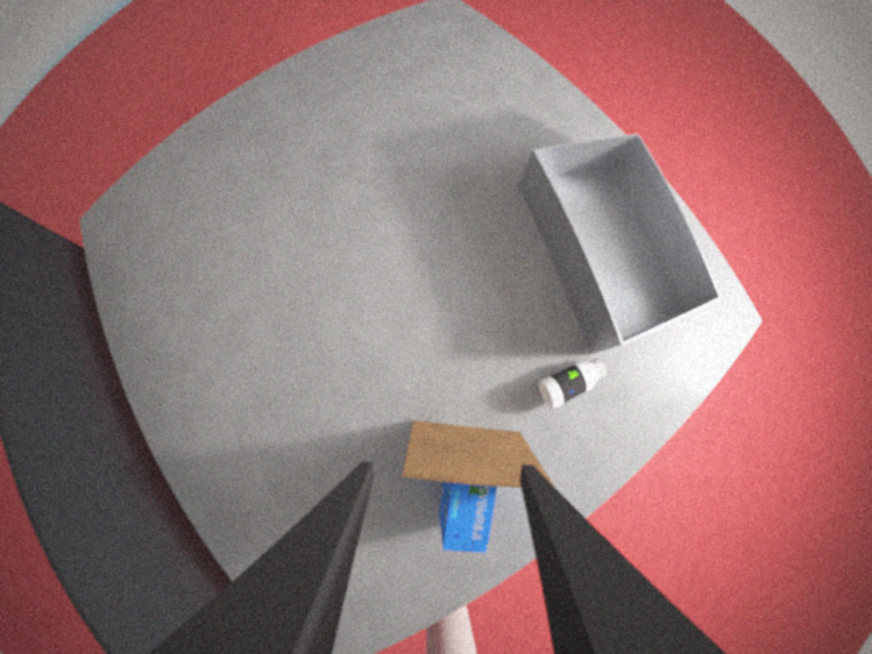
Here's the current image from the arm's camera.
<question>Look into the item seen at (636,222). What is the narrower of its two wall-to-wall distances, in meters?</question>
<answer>0.21</answer>
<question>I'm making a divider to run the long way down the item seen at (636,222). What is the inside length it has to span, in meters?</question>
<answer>0.30</answer>
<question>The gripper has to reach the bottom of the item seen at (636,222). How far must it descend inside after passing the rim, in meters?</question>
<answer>0.10</answer>
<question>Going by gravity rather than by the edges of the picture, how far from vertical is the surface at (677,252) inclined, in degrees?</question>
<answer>0</answer>
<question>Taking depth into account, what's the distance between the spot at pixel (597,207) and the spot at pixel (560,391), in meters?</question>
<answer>0.33</answer>
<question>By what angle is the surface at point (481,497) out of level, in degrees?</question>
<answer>0</answer>
